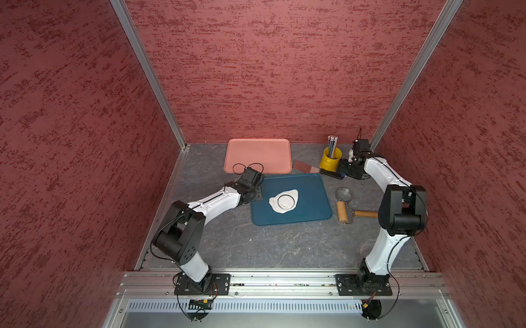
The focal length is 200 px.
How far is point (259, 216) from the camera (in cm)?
92.8
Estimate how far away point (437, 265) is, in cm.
79.6
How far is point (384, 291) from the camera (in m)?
0.741
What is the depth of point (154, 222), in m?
0.968
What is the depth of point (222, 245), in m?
0.849
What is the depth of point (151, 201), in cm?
95.5
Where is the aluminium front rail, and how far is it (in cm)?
(264, 286), 76.6 cm
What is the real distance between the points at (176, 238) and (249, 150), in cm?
77.0
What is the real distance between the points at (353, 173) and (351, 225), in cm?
24.8
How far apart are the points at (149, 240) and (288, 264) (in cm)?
63.3
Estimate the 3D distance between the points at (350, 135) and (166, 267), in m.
1.164
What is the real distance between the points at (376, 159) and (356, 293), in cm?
50.0
